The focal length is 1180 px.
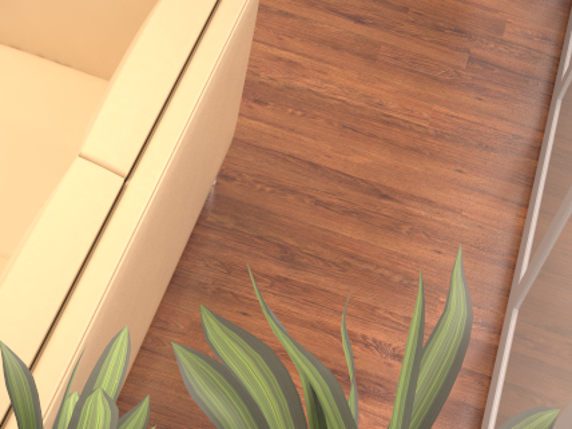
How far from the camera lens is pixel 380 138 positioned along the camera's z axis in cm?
422

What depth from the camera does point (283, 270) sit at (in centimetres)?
373

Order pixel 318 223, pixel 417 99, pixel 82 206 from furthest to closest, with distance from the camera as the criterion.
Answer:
pixel 417 99 > pixel 318 223 > pixel 82 206

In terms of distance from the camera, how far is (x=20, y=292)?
8.00 ft

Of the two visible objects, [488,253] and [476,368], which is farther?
[488,253]

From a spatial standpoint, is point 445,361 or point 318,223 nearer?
point 445,361

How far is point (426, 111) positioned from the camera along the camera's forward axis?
4.36m

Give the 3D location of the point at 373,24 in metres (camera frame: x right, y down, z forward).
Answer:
(0.33, -0.70, 4.65)

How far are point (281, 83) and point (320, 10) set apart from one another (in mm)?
462

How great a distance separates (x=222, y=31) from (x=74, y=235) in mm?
845

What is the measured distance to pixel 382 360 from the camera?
11.7 ft

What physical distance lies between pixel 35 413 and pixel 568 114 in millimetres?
2755

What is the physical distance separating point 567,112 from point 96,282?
204 cm

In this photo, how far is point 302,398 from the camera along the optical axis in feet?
11.2

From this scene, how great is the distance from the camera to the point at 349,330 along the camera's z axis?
11.8 feet

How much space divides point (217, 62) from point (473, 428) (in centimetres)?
128

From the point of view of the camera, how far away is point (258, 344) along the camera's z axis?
1047 mm

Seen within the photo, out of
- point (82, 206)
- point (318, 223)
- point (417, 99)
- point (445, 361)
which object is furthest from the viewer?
point (417, 99)

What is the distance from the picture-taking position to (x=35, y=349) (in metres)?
2.37

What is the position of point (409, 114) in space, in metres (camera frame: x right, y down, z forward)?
(0.44, -0.35, 4.34)

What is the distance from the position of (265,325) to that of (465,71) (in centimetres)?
149

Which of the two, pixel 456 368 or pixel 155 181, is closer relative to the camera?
pixel 456 368

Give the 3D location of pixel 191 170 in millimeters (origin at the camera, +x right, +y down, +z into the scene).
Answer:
(-247, -113, 3138)
